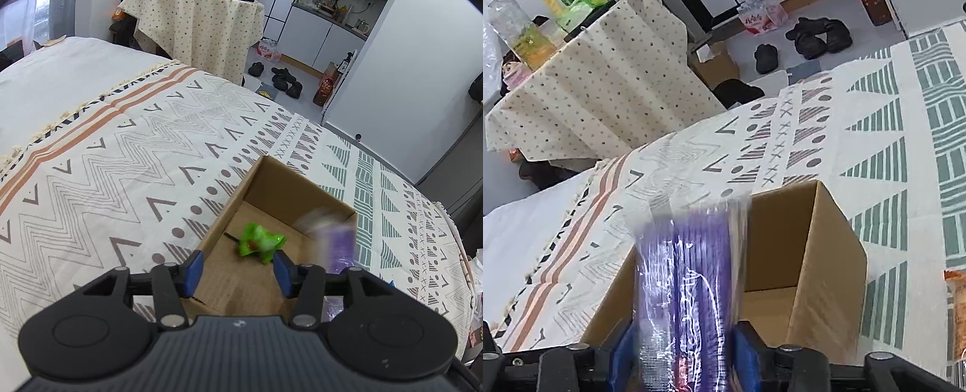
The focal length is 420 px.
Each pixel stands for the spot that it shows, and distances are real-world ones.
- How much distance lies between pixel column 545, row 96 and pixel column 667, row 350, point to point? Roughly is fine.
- About 839 millimeters
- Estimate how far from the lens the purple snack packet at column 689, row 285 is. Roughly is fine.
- About 127 millimeters
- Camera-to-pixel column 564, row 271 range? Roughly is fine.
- About 591 millimeters
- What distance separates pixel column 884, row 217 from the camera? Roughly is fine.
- About 324 millimeters
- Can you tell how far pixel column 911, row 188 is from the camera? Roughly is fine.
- About 332 millimeters
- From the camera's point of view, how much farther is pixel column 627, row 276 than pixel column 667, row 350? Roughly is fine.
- About 174 millimeters
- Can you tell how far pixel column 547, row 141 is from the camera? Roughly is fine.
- About 903 millimeters
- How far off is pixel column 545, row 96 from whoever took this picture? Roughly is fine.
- About 826 millimeters
